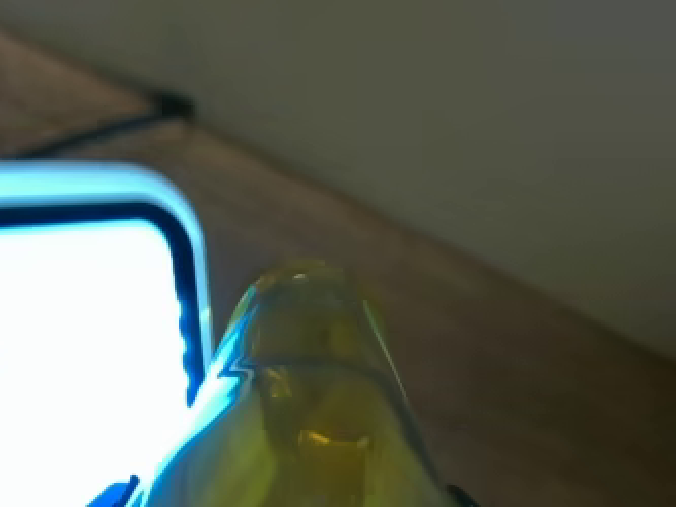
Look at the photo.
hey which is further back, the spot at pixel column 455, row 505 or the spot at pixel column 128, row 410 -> The spot at pixel column 128, row 410.
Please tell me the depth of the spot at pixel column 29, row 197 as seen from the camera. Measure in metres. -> 0.139 m.
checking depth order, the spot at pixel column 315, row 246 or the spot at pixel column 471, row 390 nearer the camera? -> The spot at pixel column 315, row 246.
